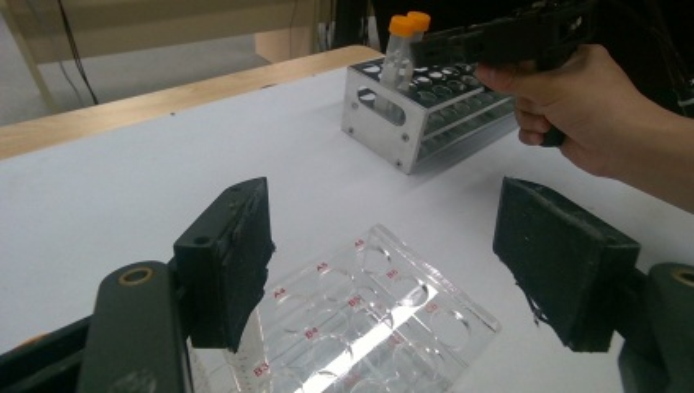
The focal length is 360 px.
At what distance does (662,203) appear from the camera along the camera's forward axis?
35.3cm

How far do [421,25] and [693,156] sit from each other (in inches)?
8.52

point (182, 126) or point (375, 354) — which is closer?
point (375, 354)

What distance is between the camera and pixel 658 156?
0.23 m

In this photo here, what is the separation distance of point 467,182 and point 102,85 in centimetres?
207.4

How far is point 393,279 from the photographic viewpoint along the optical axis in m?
0.17

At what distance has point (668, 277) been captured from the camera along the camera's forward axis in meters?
0.06

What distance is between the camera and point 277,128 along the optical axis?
15.38 inches

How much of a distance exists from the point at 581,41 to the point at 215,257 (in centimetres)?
27.5

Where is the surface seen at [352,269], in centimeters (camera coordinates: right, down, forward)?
(0.3, 3.5, 17.3)

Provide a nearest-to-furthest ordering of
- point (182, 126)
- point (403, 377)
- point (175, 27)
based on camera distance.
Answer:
1. point (403, 377)
2. point (182, 126)
3. point (175, 27)

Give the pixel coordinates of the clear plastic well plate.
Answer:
(369, 315)

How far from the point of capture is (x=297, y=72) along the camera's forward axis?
0.55 metres

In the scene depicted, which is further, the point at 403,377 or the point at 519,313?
the point at 519,313

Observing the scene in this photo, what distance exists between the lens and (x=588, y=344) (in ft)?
0.24

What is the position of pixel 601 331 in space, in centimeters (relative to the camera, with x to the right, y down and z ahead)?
(5.2, 2.8, 7.2)

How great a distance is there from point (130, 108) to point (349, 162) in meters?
0.28

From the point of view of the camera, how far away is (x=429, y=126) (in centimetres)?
32.7
